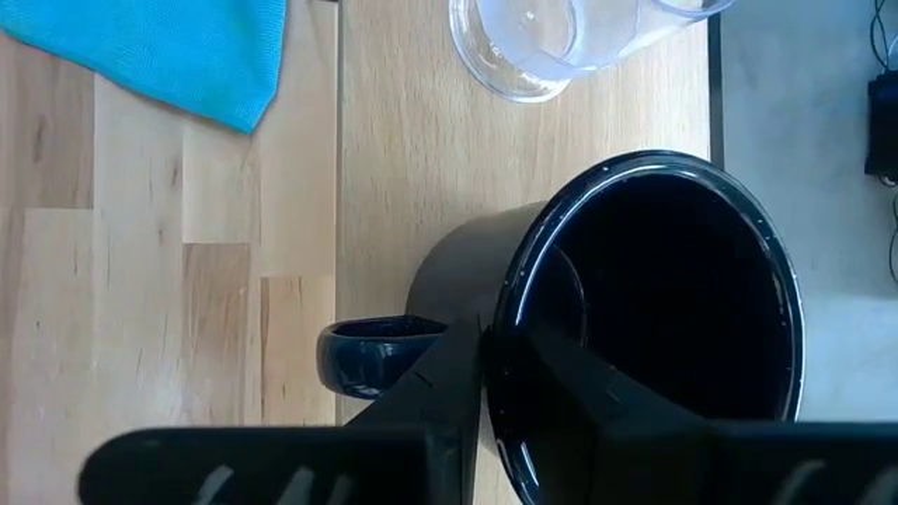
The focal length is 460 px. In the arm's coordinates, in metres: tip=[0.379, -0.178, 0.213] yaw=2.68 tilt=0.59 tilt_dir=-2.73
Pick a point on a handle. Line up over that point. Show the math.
Handle: pixel (373, 355)
Spot straight below the gripper: (422, 316)
Offset right in the picture ≈ -0.030 m
Offset up in the picture ≈ -0.005 m
Picture right, in the arm's axes = (cos(yaw), sin(yaw)) = (cos(2.68), sin(2.68)) = (-0.895, 0.445)
Picture up, in the arm's axes = (-sin(yaw), cos(yaw)) = (-0.445, -0.895)
Move = offset right × picture right + offset up × picture up = -0.030 × (-0.895, 0.445) + (-0.005) × (-0.445, -0.895) = (0.029, -0.009) m
Target = tip + move = (0.379, -0.178) + (0.029, -0.009) = (0.408, -0.187) m
Length of the move = √(0.029² + (-0.009)²) = 0.030 m
Lined up before the move (within 0.02 m)? 0.030 ≥ 0.02, so no
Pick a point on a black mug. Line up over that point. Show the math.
Black mug: pixel (616, 323)
Spot straight below the gripper: (422, 316)
Offset right in the picture ≈ 0.068 m
Offset up in the picture ≈ -0.003 m
Picture right, in the arm's axes = (cos(yaw), sin(yaw)) = (cos(2.68), sin(2.68)) = (-0.895, 0.445)
Picture up, in the arm's axes = (-sin(yaw), cos(yaw)) = (-0.445, -0.895)
Move = offset right × picture right + offset up × picture up = 0.068 × (-0.895, 0.445) + (-0.003) × (-0.445, -0.895) = (-0.060, 0.033) m
Target = tip + move = (0.379, -0.178) + (-0.060, 0.033) = (0.319, -0.145) m
Length of the move = √((-0.060)² + 0.033²) = 0.068 m
Lined up before the move (within 0.02 m)? 0.068 ≥ 0.02, so no
